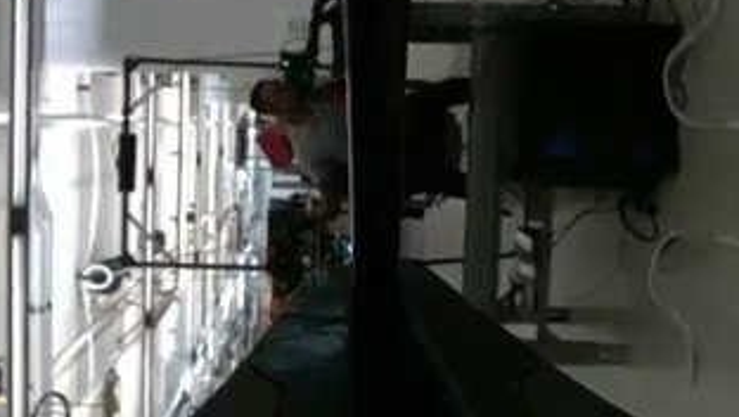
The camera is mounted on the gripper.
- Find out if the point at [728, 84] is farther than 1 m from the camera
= Yep.
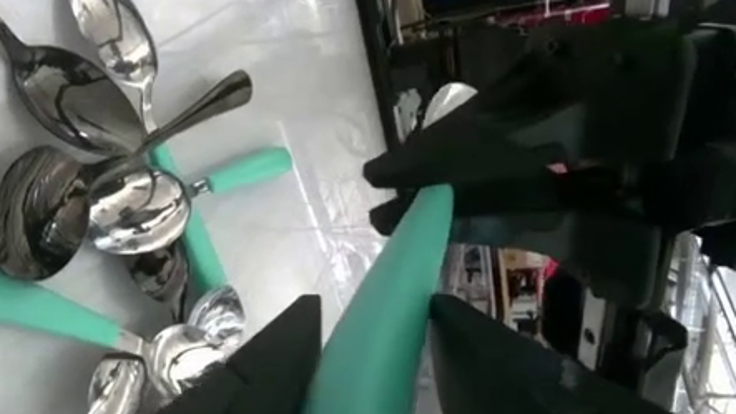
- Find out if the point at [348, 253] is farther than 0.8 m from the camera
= Nope.
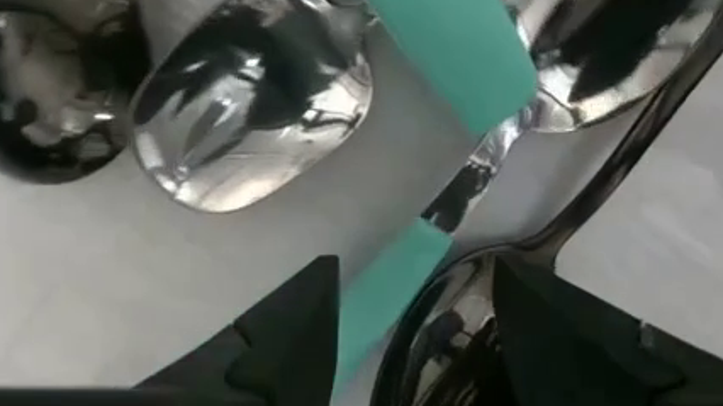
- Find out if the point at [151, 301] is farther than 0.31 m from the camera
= Nope.
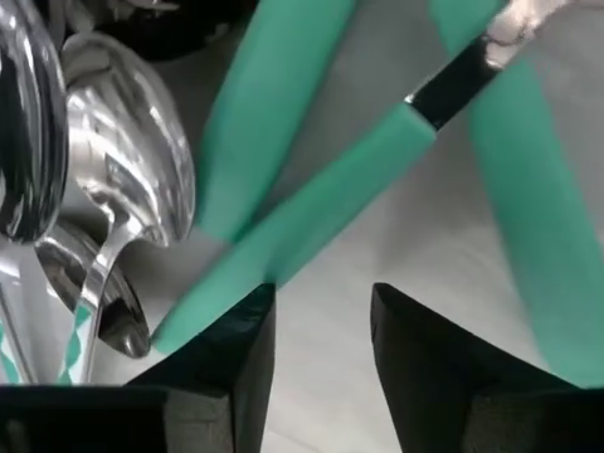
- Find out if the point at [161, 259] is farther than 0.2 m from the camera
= Nope.
